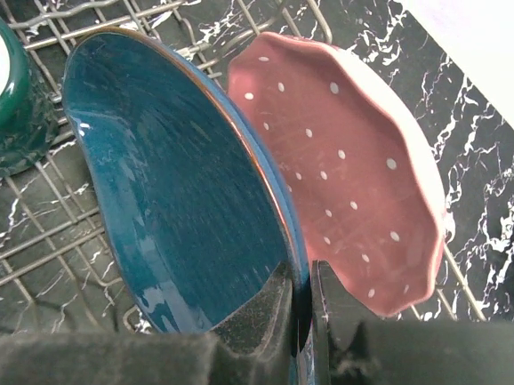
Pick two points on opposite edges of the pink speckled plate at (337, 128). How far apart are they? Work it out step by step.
True size ~ 16.2 cm
Edge pixels: (287, 36), (419, 302)
Size in pixels = sqrt((419 - 287)**2 + (302 - 36)**2) = 297 px
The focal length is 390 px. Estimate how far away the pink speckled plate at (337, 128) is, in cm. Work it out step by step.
Distance = focal length * true size / size in pixels = 390 * 16.2 / 297 = 21.3 cm
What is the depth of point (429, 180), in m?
0.178
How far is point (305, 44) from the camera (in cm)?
19.1
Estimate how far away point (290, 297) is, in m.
0.104
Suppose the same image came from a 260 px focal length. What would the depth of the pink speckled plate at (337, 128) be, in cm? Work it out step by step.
Distance = focal length * true size / size in pixels = 260 * 16.2 / 297 = 14.2 cm
